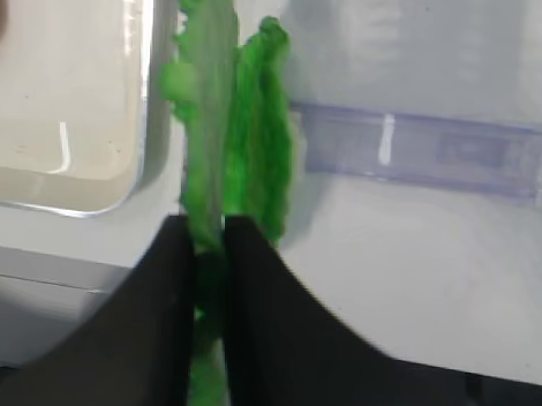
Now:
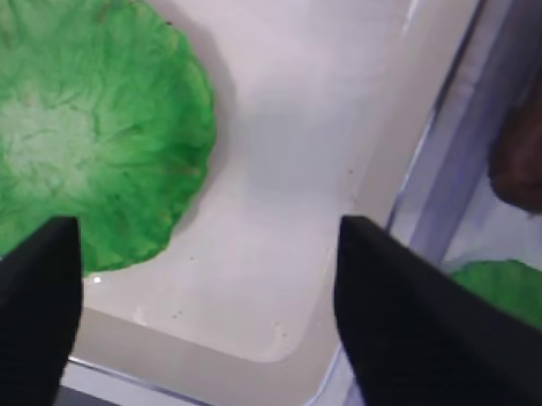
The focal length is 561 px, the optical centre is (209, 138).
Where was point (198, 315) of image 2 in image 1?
[43, 147]
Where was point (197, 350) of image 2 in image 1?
[47, 178]
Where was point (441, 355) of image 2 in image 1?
on the gripper
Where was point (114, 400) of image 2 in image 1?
out of view
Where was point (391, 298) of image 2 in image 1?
on the gripper
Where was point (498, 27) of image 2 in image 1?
out of view
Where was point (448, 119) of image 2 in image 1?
out of view
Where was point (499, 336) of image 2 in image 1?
on the gripper
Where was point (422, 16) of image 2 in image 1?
out of view
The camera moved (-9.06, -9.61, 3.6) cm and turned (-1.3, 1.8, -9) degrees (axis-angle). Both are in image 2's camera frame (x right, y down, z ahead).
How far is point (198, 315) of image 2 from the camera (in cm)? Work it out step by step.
Same point in image 1: (43, 147)
Lens distortion: small
Corrected for the turn = (43, 147) rotated by (1.3, -1.8, 9) degrees = (25, 107)
Shift in y = 107 - 315 = -208 px
Pixels from centre = 107 - 138 = -31 px
Depth = (focal length * move down - pixels from centre * move ahead) / shift = (561 * (-9.61) - (-31) * 3.6) / (-208) = (-5391.21 - (-111.6)) / (-208) = -5279.61 / (-208) = 25.4 cm
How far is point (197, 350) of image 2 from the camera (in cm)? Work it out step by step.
Same point in image 1: (47, 178)
Lens distortion: small
Corrected for the turn = (47, 178) rotated by (1.3, -1.8, 9) degrees = (25, 138)
Shift in y = 138 - 350 = -212 px
Pixels from centre = 138 - 138 = 0 px
Depth = (focal length * move down - pixels from centre * move ahead) / shift = (561 * (-9.61) - 0 * 3.6) / (-212) = (-5391.21 - 0) / (-212) = -5391.21 / (-212) = 25.4 cm
